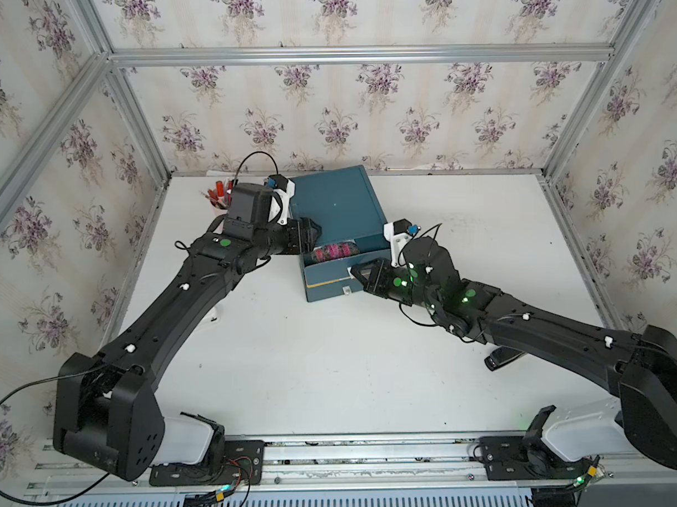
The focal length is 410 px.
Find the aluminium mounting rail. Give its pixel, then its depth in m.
(518, 461), 0.742 m
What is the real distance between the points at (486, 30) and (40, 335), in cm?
113.6
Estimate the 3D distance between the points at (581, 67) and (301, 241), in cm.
84.1
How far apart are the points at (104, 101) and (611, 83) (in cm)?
124.2
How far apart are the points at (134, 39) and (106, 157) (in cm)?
28.7
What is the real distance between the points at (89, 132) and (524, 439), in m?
1.066
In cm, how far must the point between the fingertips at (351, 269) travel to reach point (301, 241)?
13.2
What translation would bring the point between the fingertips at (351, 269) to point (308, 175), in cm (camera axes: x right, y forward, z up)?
-9.3, 11.0, 19.4
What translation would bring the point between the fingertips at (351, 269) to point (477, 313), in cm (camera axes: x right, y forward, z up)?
17.6, -21.5, -3.3
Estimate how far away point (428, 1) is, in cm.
90.5
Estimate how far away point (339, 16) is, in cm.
92.4
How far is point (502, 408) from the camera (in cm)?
82.9
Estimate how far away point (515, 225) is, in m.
1.105
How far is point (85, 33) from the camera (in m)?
0.886
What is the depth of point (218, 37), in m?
0.946
